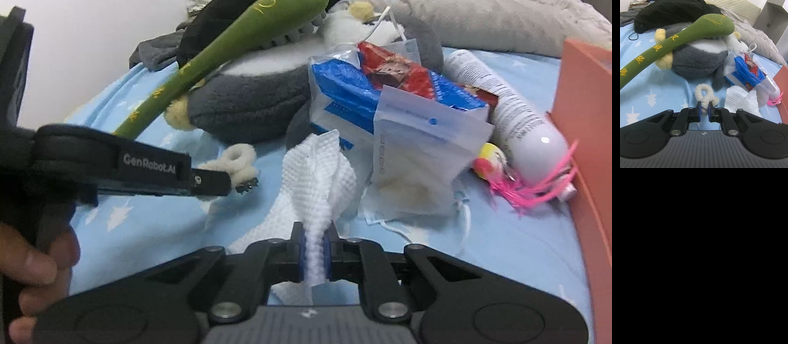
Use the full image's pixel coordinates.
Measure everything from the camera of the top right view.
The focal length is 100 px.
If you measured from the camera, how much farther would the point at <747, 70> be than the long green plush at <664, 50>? 6.0 centimeters
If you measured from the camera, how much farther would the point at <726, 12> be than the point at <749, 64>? 47.2 centimeters
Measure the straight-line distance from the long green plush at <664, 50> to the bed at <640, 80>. 9.6 centimeters
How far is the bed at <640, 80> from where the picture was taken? 18.7 centimeters
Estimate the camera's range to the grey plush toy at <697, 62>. 18.7 centimeters
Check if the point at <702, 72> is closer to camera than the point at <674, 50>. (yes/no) no
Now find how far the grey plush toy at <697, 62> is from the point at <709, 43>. 6.0 centimeters
